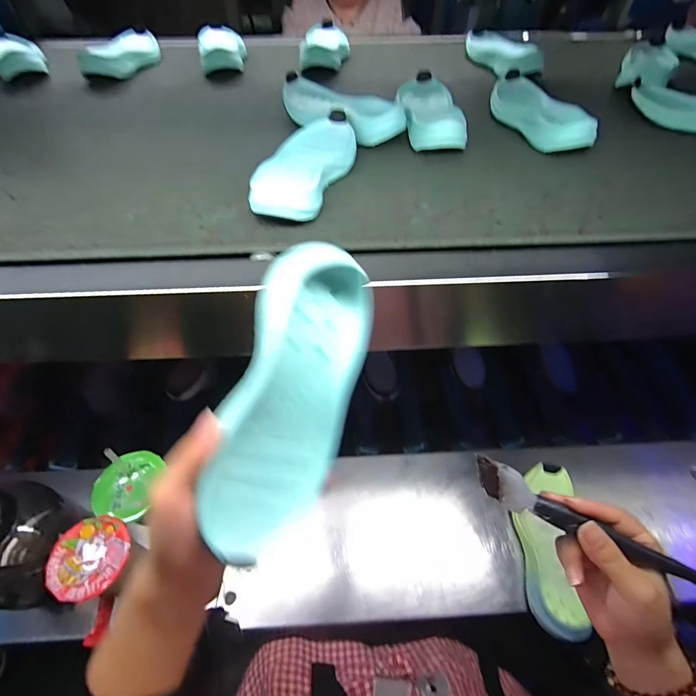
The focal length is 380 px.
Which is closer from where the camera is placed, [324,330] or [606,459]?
[324,330]

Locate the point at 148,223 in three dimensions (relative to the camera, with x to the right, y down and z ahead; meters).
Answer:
(-0.213, -0.133, 0.406)

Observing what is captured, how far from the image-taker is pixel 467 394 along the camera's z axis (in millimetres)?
826

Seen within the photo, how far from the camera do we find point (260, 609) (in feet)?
1.827

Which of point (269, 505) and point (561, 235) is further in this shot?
point (561, 235)

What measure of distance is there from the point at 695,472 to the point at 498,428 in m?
0.325

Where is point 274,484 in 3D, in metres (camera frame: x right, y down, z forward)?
(-0.051, 0.093, 0.261)

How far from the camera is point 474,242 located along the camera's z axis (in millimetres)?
389

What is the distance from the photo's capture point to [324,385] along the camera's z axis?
272mm

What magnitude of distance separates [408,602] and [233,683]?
0.288m

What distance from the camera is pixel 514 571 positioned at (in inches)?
22.50

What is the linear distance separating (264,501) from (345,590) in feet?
1.322

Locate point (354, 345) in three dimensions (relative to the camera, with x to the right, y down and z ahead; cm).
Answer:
(0.4, -0.2, 27.5)

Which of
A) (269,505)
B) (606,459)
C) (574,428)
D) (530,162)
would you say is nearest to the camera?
(269,505)

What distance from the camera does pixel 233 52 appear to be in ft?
2.225

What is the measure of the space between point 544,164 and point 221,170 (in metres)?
0.415

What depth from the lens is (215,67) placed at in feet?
2.234

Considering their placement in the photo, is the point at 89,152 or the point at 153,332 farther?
the point at 153,332

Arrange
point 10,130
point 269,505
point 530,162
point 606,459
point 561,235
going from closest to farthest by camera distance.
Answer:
point 269,505 → point 561,235 → point 530,162 → point 10,130 → point 606,459

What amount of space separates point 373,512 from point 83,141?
27.87 inches

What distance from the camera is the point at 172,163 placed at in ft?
1.638

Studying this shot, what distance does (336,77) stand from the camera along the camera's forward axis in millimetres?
695

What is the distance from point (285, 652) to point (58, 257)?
570 mm
